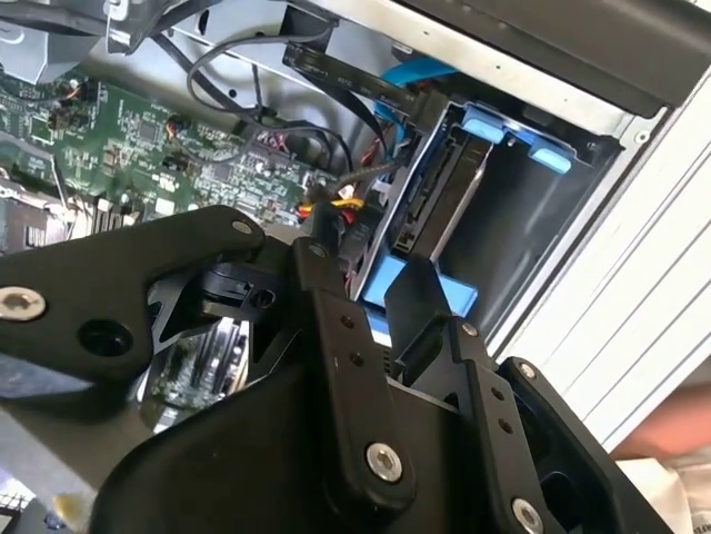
Looking at this photo, what's the depth of the spot at pixel x=409, y=56? (in m)
Answer: 0.176 meters
Please determine how far apart the spot at pixel x=659, y=101 and the spot at pixel x=396, y=28 are. (in m)
Answer: 0.098 meters
Could you work out the distance between the spot at pixel x=214, y=421 and the spot at pixel x=58, y=57? (in m)
Answer: 0.250 meters
